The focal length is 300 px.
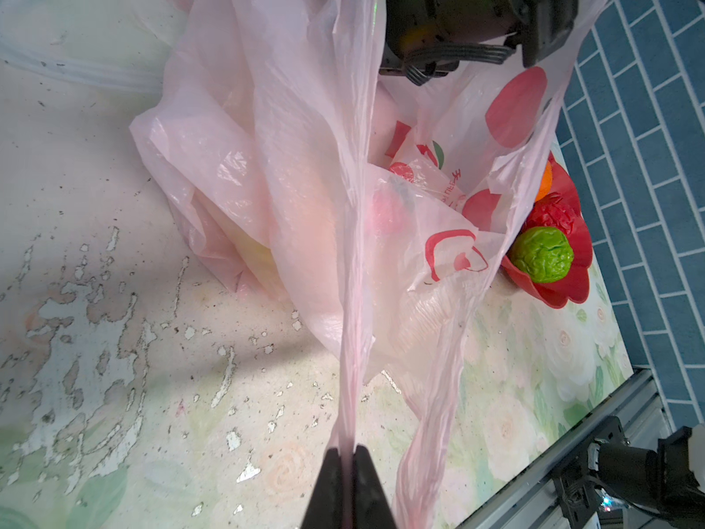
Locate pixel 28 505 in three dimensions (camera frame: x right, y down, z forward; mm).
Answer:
(-178, 123, 147)

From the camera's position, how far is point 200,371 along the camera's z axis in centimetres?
20.7

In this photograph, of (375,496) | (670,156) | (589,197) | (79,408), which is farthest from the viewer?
(589,197)

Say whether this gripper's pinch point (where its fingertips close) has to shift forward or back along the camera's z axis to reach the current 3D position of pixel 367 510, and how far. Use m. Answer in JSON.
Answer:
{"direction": "back", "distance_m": 0.026}

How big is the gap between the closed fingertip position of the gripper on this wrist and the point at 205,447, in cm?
15.7

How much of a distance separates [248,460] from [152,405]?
0.08 meters

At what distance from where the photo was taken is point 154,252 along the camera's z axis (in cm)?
21.5

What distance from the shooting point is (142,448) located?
0.18m

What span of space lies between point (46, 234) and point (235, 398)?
15.8 centimetres

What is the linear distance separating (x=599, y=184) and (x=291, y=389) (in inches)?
29.95

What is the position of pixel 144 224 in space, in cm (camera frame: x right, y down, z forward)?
(-15.3, -2.7, 21.7)

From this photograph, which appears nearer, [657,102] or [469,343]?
[469,343]

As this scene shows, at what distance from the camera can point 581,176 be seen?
0.69 m

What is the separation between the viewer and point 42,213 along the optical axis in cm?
18.9

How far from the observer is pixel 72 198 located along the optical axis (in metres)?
0.20

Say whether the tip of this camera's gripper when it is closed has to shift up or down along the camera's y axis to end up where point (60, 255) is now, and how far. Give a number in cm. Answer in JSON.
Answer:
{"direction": "up", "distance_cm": 6.4}

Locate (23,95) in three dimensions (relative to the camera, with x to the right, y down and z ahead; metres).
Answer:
(-0.221, -0.106, 0.203)

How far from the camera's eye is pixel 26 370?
0.16 meters

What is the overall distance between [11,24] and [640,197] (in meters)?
0.89

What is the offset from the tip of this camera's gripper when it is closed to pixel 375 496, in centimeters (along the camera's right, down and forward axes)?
(0.9, -0.6, -2.2)

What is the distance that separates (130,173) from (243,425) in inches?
7.63

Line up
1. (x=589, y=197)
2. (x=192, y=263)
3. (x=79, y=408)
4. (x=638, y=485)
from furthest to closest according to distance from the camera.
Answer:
(x=589, y=197), (x=638, y=485), (x=192, y=263), (x=79, y=408)

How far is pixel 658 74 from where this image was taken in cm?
58.6

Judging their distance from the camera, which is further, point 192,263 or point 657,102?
point 657,102

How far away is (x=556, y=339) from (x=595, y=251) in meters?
0.33

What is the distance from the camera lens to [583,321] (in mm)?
520
